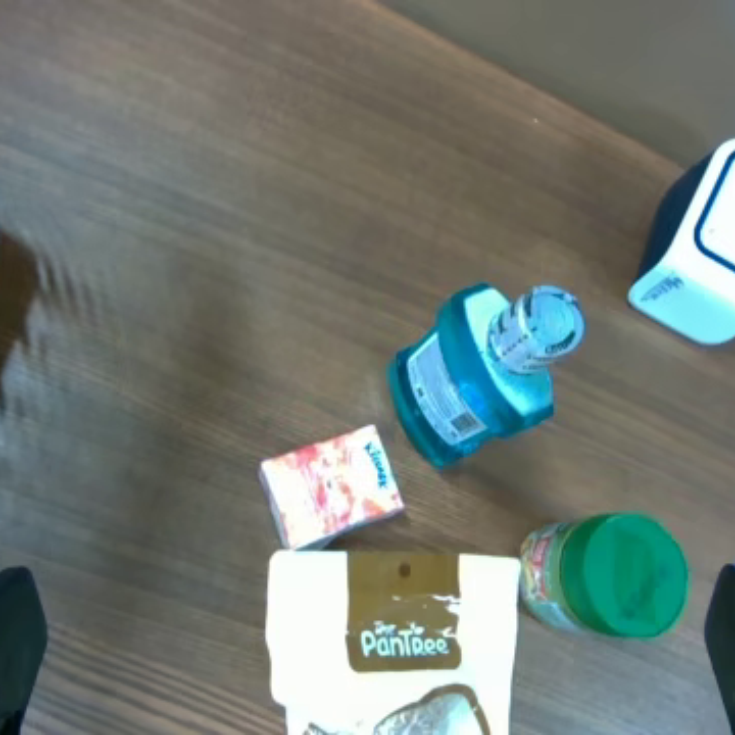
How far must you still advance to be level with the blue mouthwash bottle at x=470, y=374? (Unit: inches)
8.5 in.
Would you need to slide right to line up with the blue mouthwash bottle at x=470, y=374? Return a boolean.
True
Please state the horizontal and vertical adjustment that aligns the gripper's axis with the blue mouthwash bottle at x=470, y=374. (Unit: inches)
Right by 1.7 in, down by 2.8 in.
